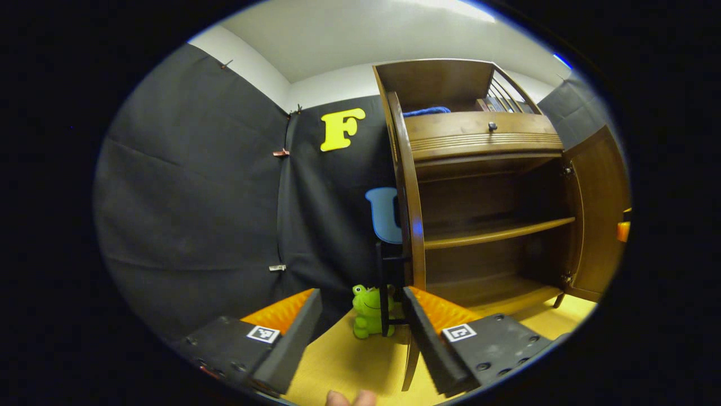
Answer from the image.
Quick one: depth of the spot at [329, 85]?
61 in
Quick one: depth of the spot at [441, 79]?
23 in
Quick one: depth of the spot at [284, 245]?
36 in
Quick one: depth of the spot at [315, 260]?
37 in
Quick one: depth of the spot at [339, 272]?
37 in
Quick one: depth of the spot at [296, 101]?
64 in
